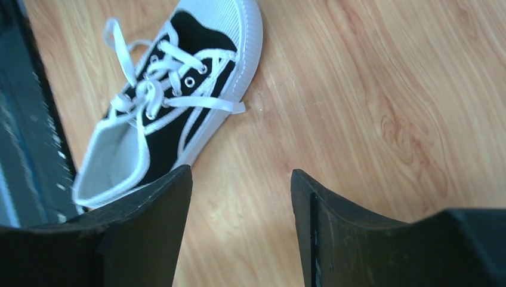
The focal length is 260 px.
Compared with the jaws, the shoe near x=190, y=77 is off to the left.
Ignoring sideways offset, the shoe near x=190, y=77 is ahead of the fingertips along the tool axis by 10.4 cm.
